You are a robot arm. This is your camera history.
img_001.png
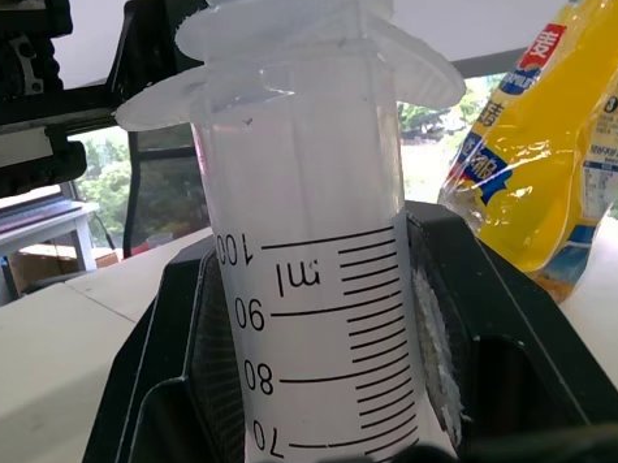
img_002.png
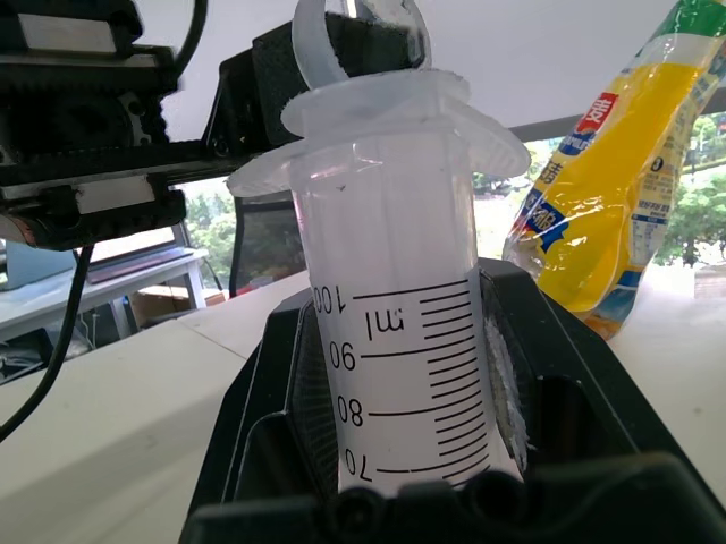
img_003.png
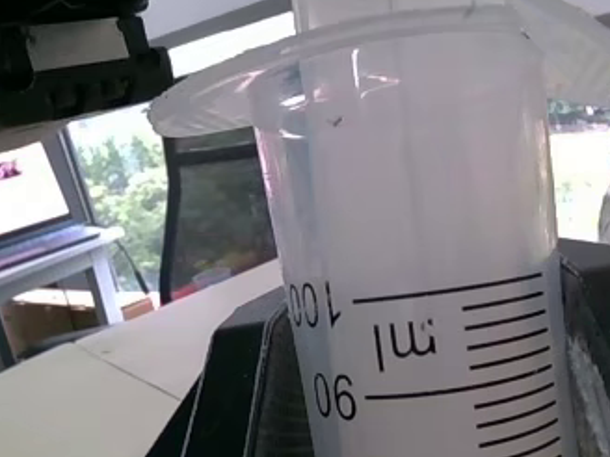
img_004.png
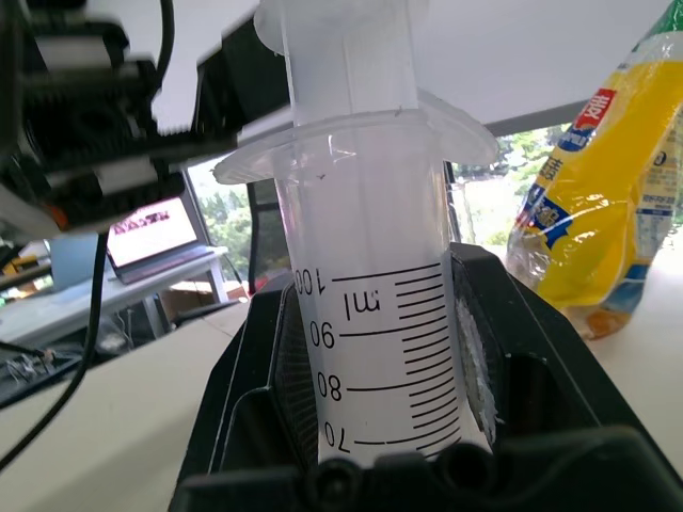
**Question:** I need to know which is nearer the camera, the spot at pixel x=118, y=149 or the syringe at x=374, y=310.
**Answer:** syringe at x=374, y=310

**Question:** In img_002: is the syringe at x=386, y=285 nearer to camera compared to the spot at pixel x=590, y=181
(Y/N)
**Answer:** Y

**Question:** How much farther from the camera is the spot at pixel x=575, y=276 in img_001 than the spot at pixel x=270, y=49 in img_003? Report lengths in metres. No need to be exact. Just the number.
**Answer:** 0.21

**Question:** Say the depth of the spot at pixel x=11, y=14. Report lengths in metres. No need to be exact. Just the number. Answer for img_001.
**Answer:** 0.12

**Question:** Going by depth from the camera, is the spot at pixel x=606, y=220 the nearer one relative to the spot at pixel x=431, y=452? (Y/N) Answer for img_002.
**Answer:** N

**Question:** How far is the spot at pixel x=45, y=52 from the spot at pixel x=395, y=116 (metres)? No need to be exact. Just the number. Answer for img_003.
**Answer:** 0.07

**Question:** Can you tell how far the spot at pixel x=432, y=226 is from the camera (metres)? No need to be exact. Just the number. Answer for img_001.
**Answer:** 0.08

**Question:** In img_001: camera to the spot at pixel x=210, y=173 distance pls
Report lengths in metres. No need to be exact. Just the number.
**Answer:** 0.08

